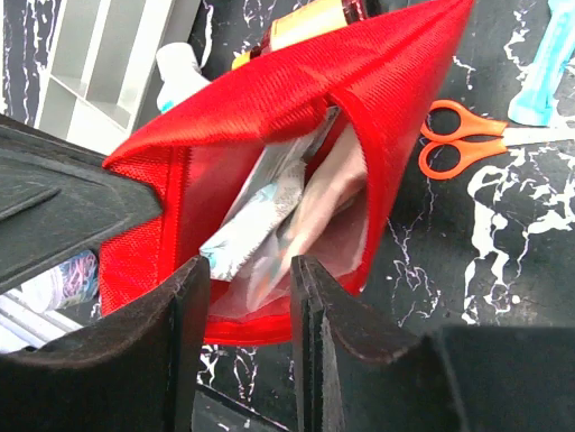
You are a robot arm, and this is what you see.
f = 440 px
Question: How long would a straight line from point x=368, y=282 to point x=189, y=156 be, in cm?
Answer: My estimate is 17.3 cm.

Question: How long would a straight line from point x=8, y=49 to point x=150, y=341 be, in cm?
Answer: My estimate is 59.2 cm.

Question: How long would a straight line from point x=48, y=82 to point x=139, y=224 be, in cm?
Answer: My estimate is 34.1 cm.

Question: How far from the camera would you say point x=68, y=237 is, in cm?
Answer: 15.7 cm or so.

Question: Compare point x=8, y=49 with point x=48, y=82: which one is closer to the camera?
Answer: Point x=48, y=82, it seems.

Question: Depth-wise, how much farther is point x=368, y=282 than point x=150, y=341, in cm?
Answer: Approximately 21.3 cm.

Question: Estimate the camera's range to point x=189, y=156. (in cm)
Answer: The camera is 15.6 cm from point x=189, y=156.

